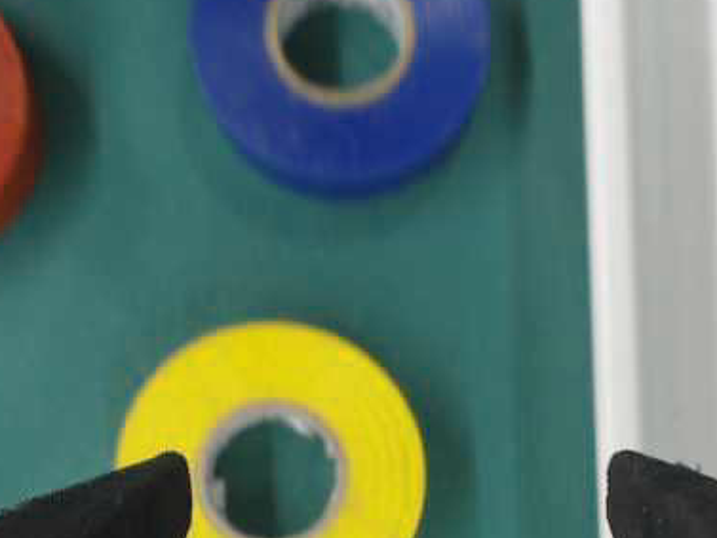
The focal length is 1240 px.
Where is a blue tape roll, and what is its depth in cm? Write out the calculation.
Location: (329, 147)
Edges: (202, 83), (484, 83)
Apparent size = 484 - 202 = 282 px
Physical size ≈ 6.9 cm
Distance from the camera = focal length × physical size / apparent size = 1240 × 6.9 / 282 = 30.3 cm
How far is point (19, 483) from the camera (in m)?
0.31
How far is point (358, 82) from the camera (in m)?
0.32
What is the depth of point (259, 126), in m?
0.30
